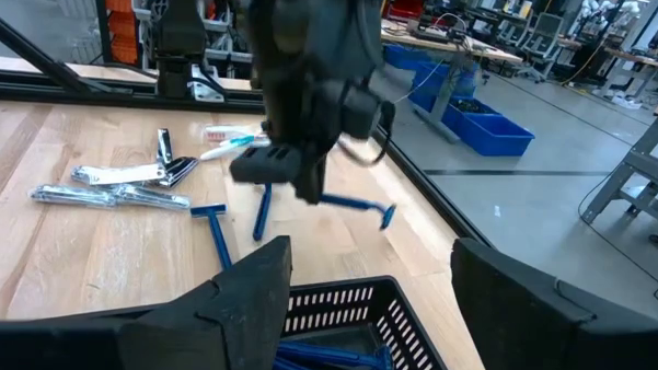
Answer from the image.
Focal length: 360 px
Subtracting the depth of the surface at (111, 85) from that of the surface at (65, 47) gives 2.0 m.
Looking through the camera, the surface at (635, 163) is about 2.1 m away.
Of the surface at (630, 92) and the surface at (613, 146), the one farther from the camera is the surface at (630, 92).
